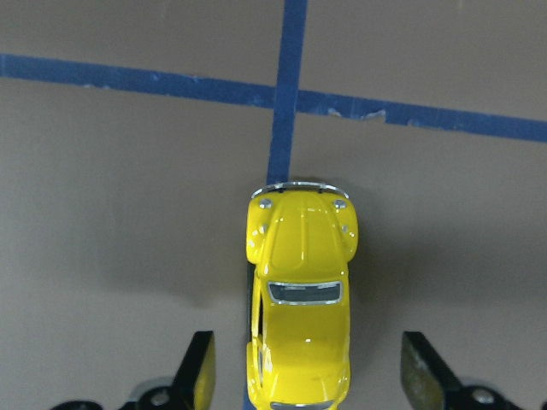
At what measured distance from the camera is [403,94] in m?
0.182

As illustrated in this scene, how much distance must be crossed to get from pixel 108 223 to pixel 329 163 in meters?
0.105

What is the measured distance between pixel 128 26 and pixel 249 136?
7.0 centimetres

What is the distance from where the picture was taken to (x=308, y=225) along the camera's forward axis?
6.36 inches

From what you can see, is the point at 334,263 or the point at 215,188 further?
the point at 215,188

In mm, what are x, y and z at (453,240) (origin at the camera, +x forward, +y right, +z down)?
(193, 87, 17)

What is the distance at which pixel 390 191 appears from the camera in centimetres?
18.8

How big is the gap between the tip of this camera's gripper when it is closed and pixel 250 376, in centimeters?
3.1

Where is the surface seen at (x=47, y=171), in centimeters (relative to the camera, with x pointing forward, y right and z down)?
(17.7, -10.2, -1.6)

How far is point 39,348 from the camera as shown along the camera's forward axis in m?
0.188

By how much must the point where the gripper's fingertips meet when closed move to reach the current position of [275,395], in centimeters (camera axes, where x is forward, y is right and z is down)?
(0.0, -1.3, 1.9)

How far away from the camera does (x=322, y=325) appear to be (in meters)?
0.155

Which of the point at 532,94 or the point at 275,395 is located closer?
the point at 275,395

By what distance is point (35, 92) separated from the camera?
0.565ft

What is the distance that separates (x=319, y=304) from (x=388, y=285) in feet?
0.181

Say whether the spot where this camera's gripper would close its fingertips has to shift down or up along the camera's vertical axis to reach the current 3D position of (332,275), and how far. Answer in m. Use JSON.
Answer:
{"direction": "up", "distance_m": 0.030}

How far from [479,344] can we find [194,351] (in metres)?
0.149

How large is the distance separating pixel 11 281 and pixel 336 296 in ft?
0.487

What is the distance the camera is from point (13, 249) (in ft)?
0.594

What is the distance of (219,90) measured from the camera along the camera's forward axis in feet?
0.580

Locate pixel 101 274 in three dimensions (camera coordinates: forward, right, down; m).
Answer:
(0.185, -0.081, 0.032)

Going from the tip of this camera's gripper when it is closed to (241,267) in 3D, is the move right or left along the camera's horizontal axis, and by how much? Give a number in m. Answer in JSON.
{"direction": "left", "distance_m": 0.029}

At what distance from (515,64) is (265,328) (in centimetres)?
16.5

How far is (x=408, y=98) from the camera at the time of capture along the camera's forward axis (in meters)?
0.183

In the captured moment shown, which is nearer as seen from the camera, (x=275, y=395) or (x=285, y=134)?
(x=275, y=395)
